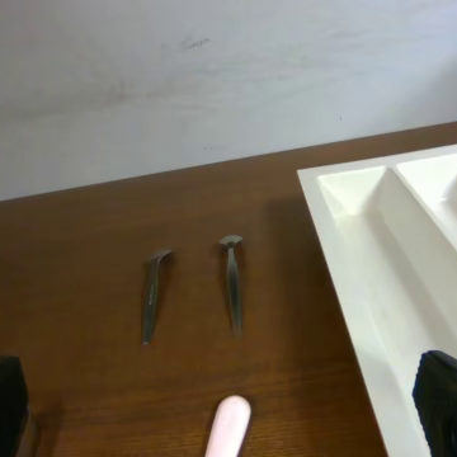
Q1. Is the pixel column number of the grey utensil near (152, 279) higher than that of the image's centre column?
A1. no

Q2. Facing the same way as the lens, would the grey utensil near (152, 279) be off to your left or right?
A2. left

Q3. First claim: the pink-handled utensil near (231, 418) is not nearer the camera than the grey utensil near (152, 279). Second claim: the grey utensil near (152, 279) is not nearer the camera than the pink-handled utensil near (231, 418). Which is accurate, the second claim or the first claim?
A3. the second claim

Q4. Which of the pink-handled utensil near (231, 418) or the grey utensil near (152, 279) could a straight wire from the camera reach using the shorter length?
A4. the pink-handled utensil

